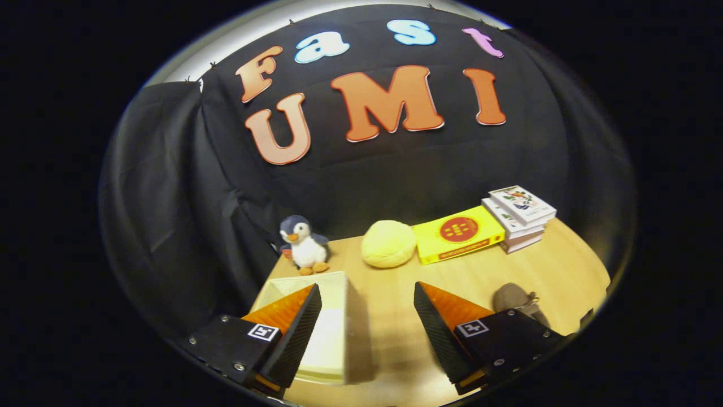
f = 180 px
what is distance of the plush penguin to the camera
0.561 m.
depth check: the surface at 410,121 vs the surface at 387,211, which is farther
The surface at 387,211.
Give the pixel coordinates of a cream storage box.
330,316
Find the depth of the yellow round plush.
0.487 m.
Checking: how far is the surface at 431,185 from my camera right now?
0.702 m.
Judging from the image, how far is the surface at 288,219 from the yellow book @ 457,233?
0.524 m.
